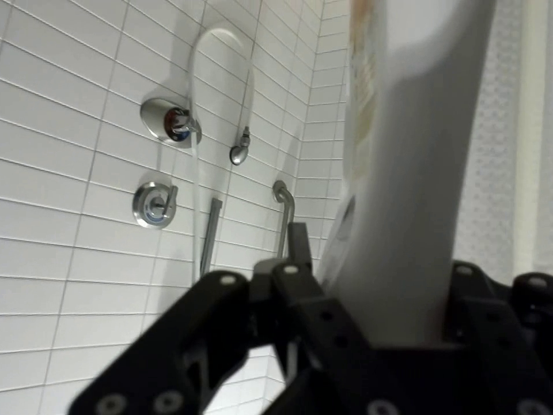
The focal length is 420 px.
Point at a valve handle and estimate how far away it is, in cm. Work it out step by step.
Pixel: (154, 204)
Opposite edges: (152, 227), (156, 181)
Size in the image = √((156 − 152)² + (227 − 181)²) = 46 px
Physical size ≈ 12.1 cm
Depth = focal length × physical size / size in the image = 420 × 12.1 / 46 = 110.5 cm
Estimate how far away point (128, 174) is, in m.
1.048
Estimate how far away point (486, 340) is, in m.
0.089
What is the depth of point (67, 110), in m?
0.927
